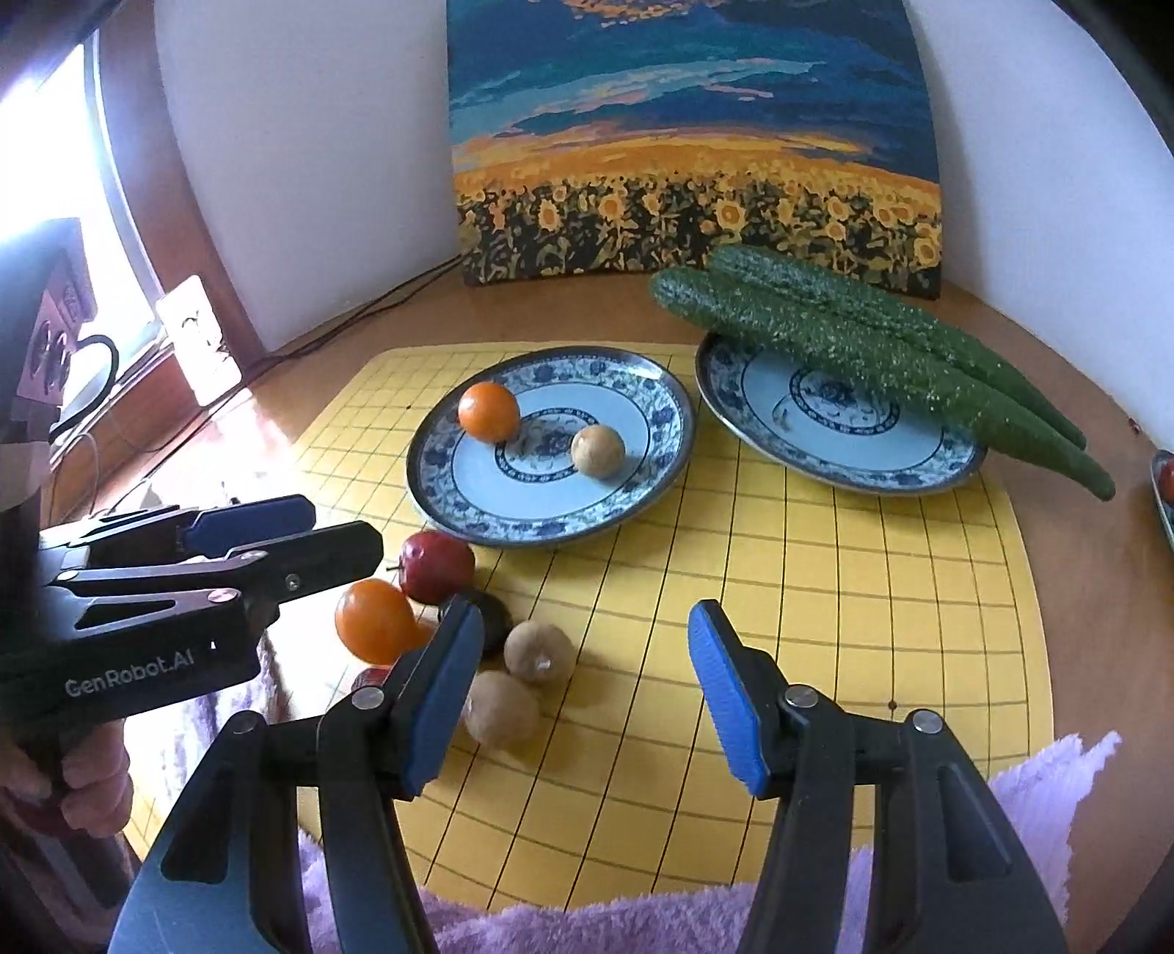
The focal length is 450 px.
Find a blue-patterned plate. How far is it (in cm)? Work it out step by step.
Position in the image: (519, 492)
Opposite edges: (411, 492), (689, 400)
Apparent size = sqrt((689 - 411)**2 + (492 - 400)**2) = 293 px
Physical size ~ 14.5 cm
Distance from the camera = focal length * physical size / apparent size = 450 * 14.5 / 293 = 22.3 cm
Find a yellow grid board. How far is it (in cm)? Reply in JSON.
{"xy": [894, 604], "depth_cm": 14.6}
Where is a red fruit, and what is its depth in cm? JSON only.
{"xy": [438, 564], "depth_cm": 16.1}
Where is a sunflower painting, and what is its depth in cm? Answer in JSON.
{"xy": [621, 133], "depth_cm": 32.1}
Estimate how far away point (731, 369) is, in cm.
24.5
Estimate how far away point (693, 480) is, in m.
0.20
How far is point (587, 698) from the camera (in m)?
0.15
